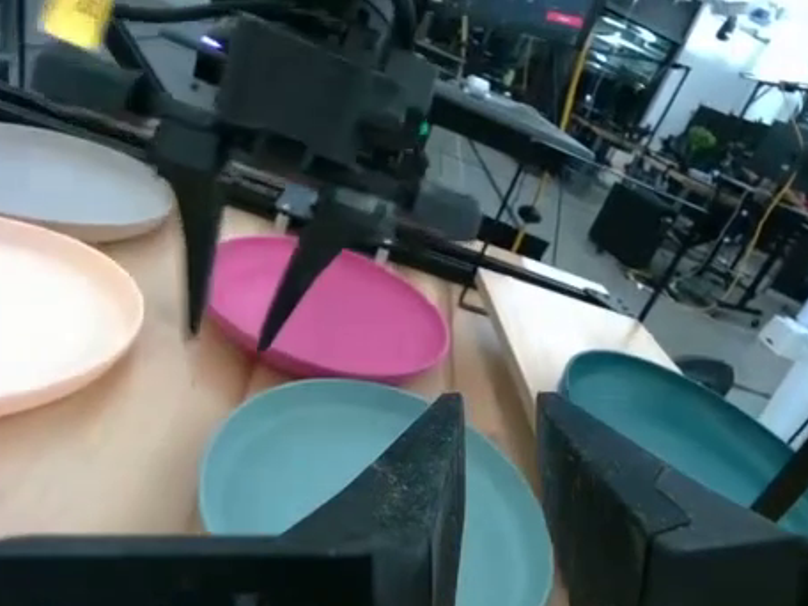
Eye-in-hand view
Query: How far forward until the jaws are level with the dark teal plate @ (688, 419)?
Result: It's 10.6 in.
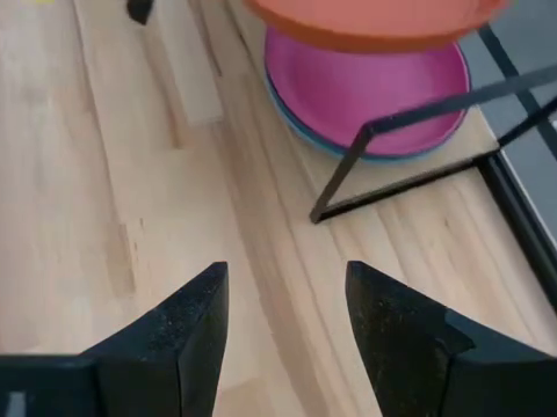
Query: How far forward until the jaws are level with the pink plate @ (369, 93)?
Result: It's 10.8 in.
